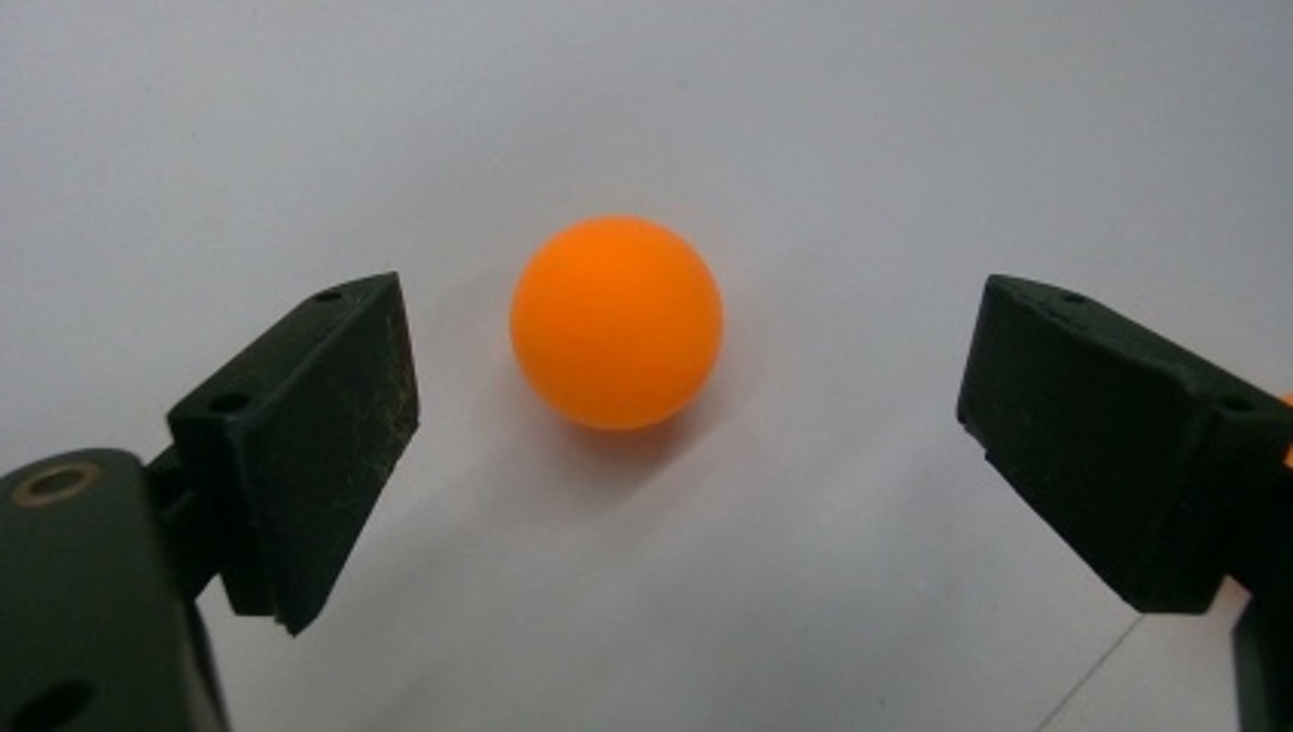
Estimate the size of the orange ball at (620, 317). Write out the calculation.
Actual size ≈ 3.8 cm
Edges: (542, 396), (691, 247)
Apparent size = √((691 − 542)² + (396 − 247)²) = 211 px
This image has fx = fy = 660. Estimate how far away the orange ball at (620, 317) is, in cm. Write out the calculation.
Distance = focal length × actual size ÷ apparent size = 660 × 3.8 ÷ 211 = 11.9 cm
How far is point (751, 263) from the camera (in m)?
0.156
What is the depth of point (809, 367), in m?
0.146
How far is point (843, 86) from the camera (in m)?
0.181
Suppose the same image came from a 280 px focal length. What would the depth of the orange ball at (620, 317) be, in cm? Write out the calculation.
Distance = focal length × actual size ÷ apparent size = 280 × 3.8 ÷ 211 = 5.0 cm
